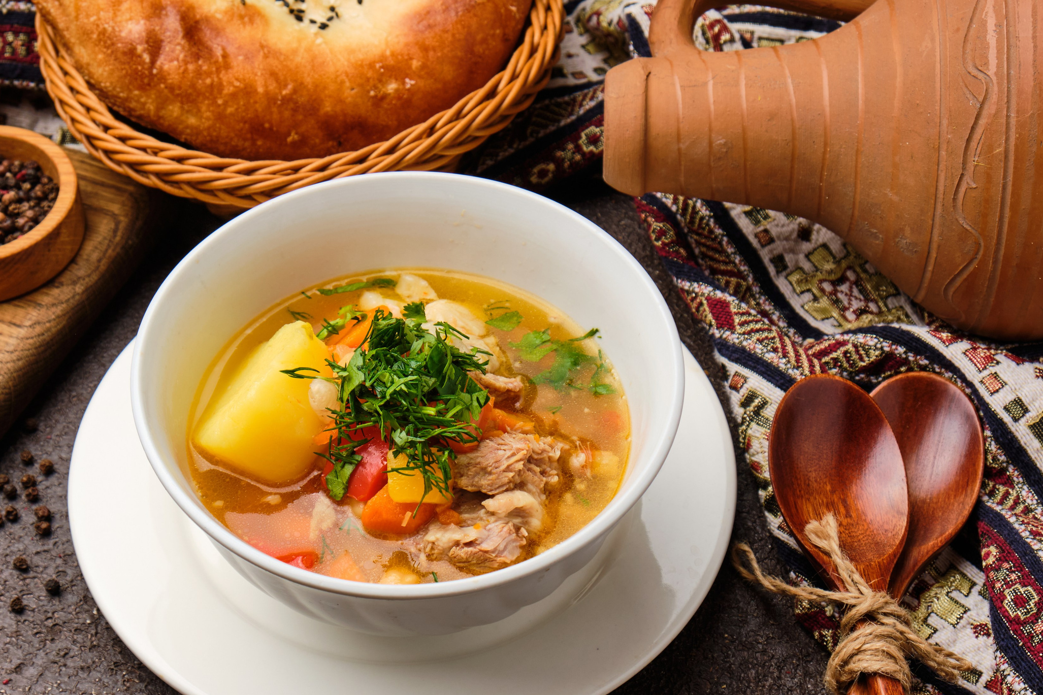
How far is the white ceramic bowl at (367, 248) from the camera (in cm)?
57.0
